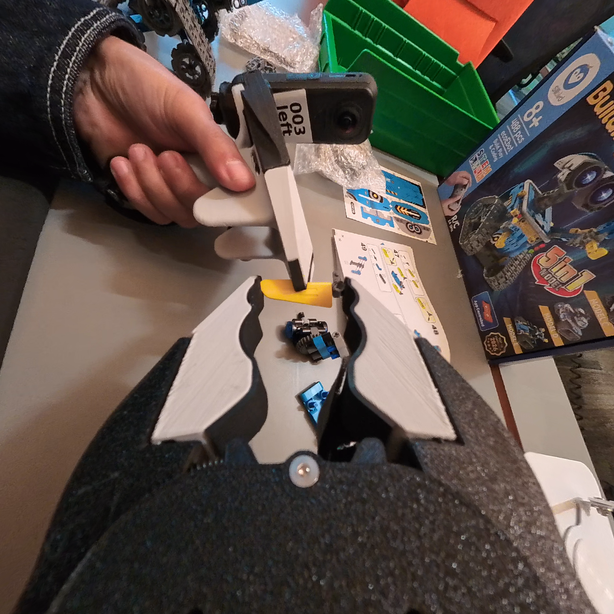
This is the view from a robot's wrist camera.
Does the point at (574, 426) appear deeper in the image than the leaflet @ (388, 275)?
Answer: Yes.
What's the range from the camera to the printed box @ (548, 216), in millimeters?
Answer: ~301mm.
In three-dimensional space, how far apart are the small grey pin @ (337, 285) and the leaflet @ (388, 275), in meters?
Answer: ~0.204m.
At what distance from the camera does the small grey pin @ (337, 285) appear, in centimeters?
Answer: ~13.8cm.
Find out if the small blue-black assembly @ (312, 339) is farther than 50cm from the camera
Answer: No.
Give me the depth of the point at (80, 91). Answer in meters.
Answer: ~0.161m.
